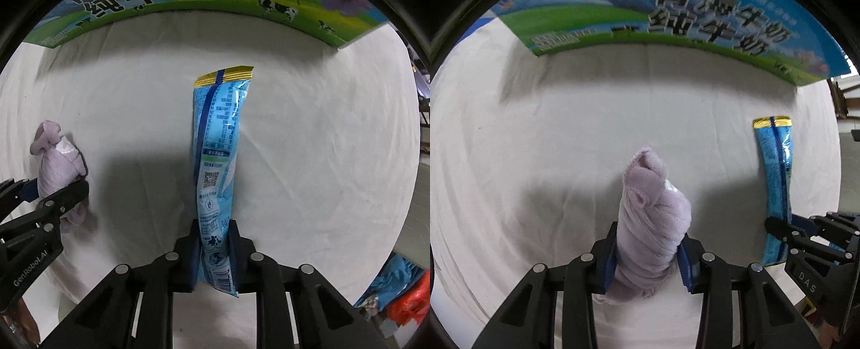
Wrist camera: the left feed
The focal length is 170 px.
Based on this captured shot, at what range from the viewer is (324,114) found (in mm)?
93

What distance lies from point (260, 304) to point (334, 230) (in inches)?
4.24

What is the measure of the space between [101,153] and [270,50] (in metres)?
0.15

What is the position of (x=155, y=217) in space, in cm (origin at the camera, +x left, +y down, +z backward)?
(4.2, 2.7, -11.3)

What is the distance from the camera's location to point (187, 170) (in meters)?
0.11

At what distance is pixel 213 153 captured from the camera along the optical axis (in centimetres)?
8.8

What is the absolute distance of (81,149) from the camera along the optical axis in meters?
0.10

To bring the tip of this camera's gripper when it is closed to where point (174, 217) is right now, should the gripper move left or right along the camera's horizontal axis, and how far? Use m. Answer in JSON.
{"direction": "left", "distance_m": 0.028}

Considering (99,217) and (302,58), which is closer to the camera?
(302,58)

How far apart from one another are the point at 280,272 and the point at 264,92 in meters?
0.10

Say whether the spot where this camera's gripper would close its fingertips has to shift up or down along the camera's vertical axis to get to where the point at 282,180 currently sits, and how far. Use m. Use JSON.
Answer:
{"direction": "up", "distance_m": 0.037}

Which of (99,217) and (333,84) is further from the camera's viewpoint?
(99,217)

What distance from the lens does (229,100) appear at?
82mm

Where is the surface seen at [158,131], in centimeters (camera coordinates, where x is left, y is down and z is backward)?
(3.5, -3.2, -10.0)

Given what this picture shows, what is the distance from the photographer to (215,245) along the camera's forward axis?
0.10m

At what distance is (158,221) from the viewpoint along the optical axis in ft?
0.37

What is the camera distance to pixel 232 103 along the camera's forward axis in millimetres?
82

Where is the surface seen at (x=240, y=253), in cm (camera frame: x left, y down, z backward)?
(-1.4, 3.8, -8.2)

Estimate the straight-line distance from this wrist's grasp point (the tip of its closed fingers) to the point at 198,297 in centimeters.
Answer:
7.7

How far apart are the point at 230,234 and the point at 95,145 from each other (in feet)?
0.38

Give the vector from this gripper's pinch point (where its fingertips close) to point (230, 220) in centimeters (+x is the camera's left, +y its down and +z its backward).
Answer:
(-1.0, -1.0, 2.0)

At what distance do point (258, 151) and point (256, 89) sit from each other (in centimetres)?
4.1

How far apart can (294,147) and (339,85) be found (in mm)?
73

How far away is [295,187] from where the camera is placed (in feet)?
0.35
